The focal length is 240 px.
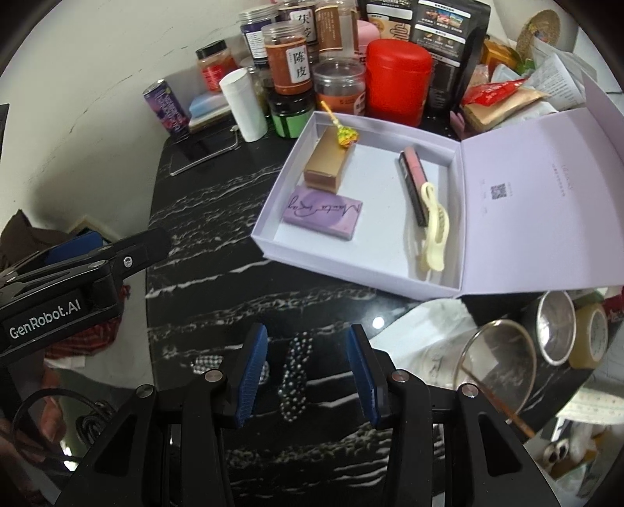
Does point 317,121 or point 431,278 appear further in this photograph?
point 317,121

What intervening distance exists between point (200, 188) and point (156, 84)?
10.57 inches

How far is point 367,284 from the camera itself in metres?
0.260

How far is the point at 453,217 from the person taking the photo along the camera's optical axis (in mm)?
256

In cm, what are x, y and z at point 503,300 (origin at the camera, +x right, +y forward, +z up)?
(25.3, 23.2, -4.5)

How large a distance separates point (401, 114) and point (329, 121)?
116mm

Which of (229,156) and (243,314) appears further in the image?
(229,156)

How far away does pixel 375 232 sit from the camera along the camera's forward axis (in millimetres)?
284

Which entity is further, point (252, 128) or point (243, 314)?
point (252, 128)

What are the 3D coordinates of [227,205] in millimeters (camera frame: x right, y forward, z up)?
(-118, 333, 89)

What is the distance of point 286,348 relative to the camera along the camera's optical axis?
255 mm

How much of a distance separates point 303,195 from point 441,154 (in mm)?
216

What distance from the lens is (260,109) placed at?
13.23 inches

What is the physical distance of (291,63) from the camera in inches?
9.50

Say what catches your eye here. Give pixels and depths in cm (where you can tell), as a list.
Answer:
- polka-dot hair band (295, 378)
- gold box (326, 164): 28.1 cm
- purple box (322, 211): 28.4 cm
- lip gloss (417, 178): 27.0 cm
- glass (495, 371)
- open lilac box (352, 265): 21.9 cm

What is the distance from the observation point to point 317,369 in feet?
0.799

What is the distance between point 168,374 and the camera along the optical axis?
0.260 meters

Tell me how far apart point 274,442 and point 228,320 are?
158 mm
